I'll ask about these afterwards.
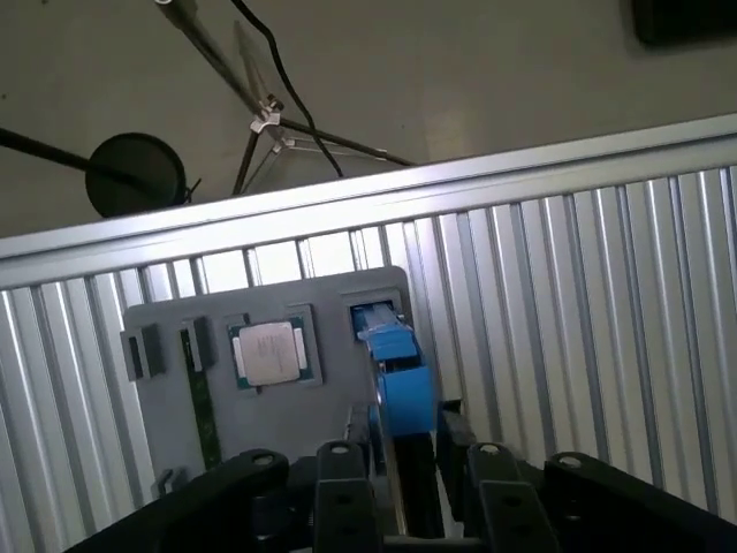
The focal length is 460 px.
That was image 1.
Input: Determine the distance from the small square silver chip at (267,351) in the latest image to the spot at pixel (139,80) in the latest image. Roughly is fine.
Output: About 45 inches, straight-line.
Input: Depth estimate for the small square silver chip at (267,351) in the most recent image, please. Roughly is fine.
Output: 13 inches, roughly.
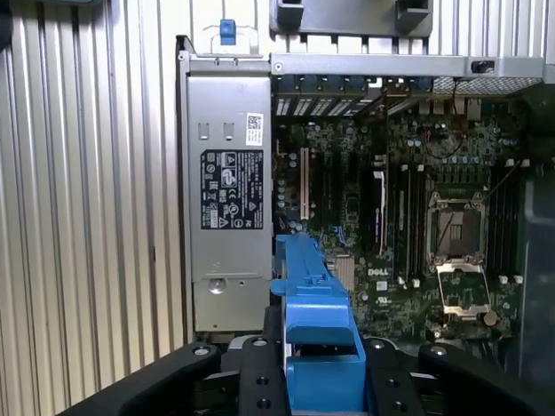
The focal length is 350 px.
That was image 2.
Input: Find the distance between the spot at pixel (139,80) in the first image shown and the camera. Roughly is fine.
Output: Roughly 46 inches.
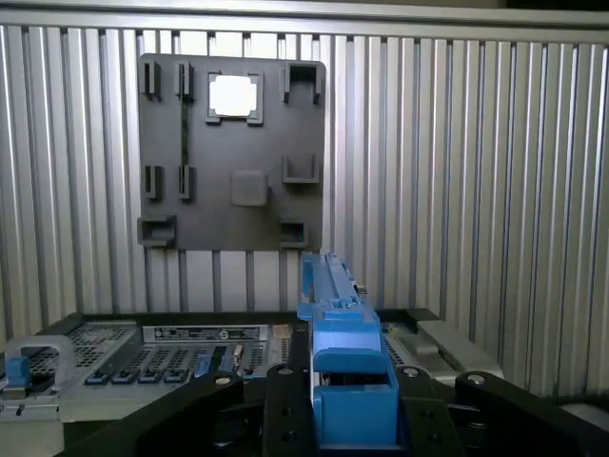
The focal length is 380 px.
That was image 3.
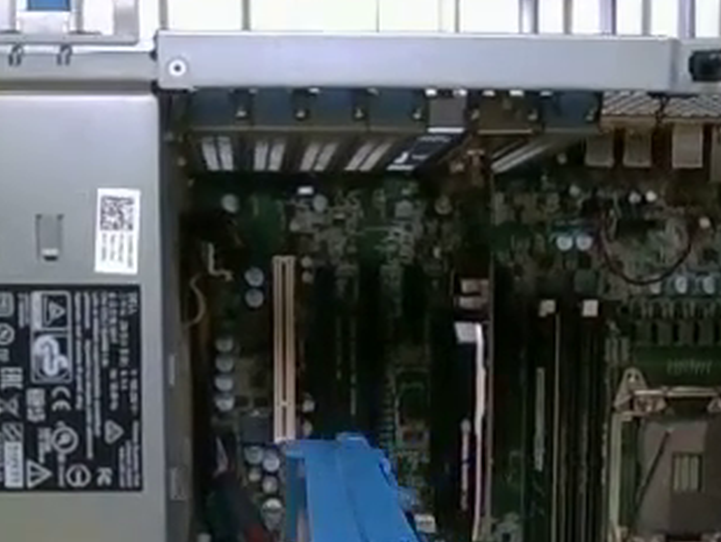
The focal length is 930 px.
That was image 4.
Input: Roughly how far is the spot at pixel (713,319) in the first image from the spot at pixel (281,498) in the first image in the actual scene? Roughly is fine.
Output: Around 15 inches, point to point.
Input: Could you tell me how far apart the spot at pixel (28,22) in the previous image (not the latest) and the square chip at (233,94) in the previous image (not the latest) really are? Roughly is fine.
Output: They're about 10 inches apart.
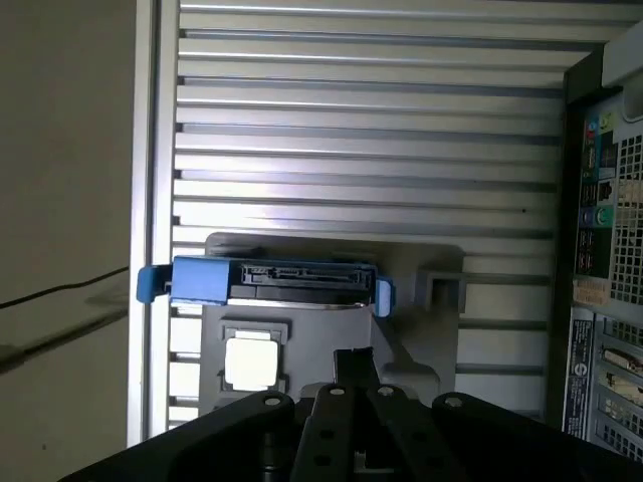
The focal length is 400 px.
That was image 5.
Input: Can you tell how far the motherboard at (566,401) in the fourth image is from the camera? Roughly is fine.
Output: Somewhere near 18 inches.
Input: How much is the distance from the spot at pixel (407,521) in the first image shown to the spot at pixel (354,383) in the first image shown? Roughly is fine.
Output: Best guess: 7 inches.
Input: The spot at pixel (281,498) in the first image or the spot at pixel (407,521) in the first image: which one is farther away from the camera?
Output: It's the spot at pixel (407,521) in the first image.
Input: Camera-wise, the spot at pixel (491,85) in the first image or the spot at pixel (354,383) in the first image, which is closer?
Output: Should be the spot at pixel (354,383) in the first image.
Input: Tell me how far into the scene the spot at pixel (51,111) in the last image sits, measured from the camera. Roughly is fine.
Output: Its depth is about 47 inches.
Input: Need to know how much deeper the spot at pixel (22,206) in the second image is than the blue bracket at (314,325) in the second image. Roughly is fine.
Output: It's 14 inches deeper.
